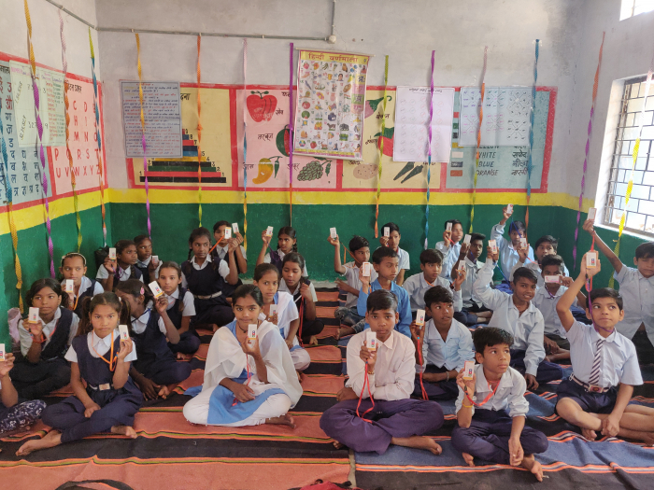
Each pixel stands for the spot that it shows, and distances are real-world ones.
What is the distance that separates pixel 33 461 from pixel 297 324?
163 cm

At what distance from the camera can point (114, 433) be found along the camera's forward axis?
2383 mm

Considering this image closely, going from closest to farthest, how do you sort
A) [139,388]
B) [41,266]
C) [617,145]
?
[139,388] < [41,266] < [617,145]

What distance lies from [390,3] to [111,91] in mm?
2944

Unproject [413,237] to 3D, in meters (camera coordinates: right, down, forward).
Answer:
(0.96, -0.08, 5.07)

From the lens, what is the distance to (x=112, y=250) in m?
3.58

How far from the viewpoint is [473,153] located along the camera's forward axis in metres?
4.95

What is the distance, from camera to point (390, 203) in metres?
4.98

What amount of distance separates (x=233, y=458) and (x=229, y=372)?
501 mm

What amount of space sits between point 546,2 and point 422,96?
156cm

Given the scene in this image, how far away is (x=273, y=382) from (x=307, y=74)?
10.8ft

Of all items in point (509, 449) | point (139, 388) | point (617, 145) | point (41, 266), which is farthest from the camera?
point (617, 145)

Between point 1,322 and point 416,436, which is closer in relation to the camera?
point 416,436

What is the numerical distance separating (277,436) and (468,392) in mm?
1021

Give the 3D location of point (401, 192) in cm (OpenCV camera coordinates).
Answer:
(81, -57, 496)

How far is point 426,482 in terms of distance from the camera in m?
2.08

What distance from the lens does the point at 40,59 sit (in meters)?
3.46

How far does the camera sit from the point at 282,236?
4.05 m

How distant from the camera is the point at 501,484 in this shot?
81.5 inches

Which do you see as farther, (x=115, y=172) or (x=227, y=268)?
(x=115, y=172)

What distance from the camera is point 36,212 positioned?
136 inches

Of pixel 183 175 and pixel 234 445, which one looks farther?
pixel 183 175

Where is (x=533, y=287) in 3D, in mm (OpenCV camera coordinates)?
(1343, 273, 2955)
